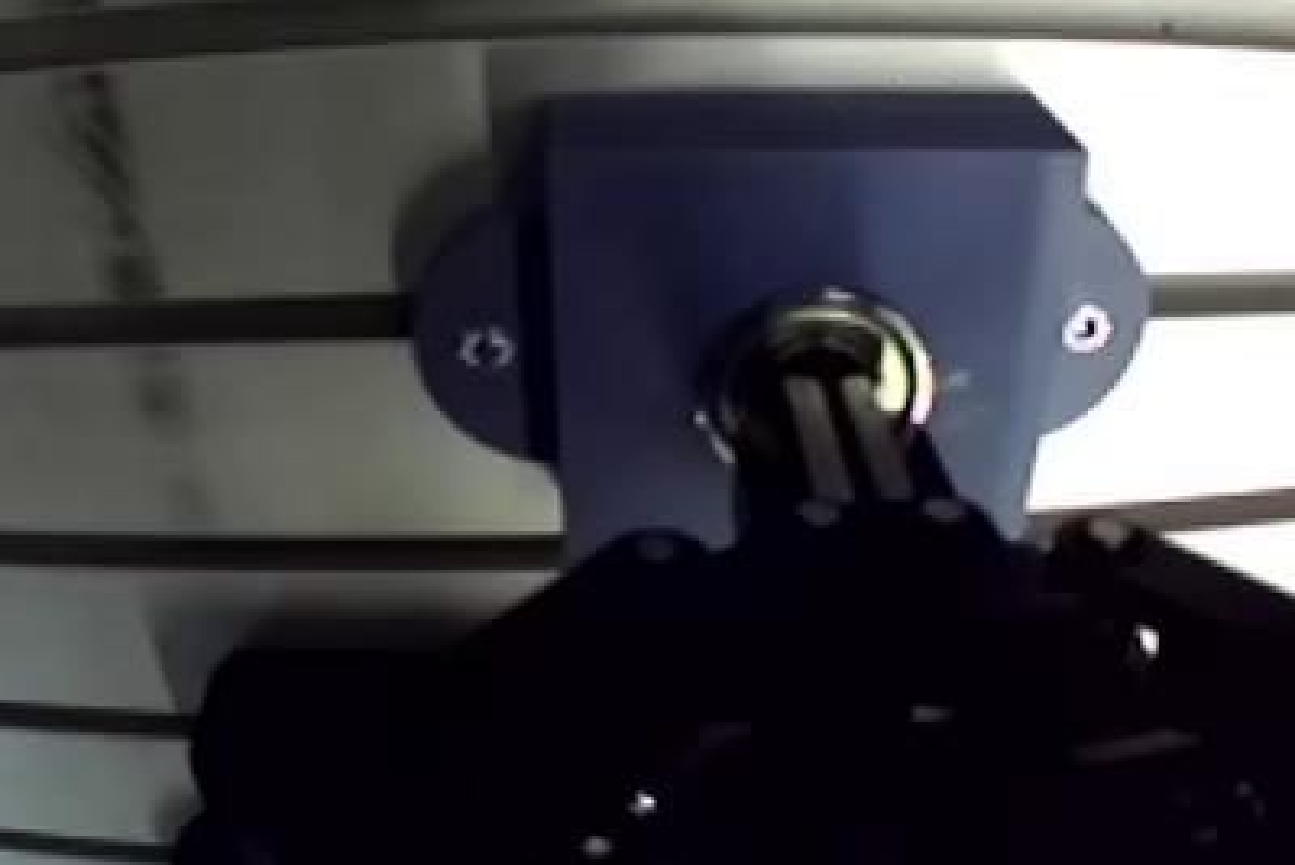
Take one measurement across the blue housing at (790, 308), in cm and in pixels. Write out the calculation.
True size ≈ 11.9 cm
Opposite edges: (413, 339), (1148, 280)
Size in the image = √((1148 - 413)² + (339 - 280)²) = 737 px
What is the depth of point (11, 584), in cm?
22.8
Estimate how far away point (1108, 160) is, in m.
0.189
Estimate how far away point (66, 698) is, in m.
0.244
